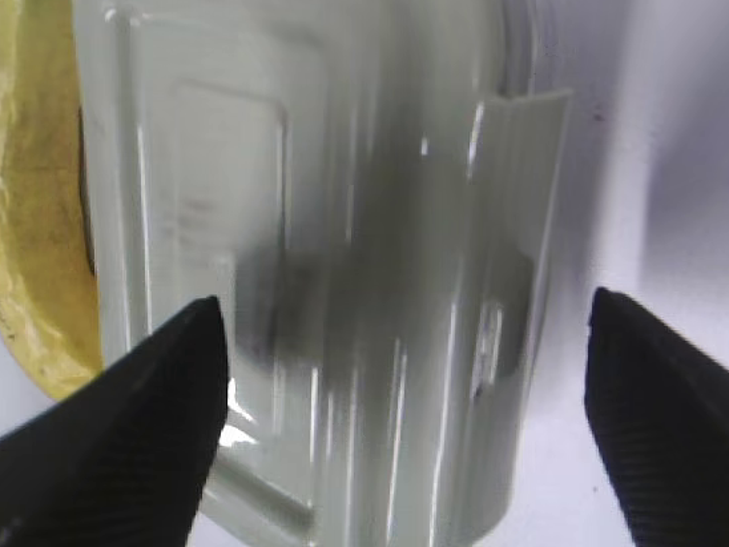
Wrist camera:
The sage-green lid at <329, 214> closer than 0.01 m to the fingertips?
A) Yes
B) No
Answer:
B
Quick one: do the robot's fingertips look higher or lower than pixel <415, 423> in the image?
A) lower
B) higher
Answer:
B
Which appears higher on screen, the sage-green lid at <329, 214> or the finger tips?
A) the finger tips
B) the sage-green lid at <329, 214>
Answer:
B
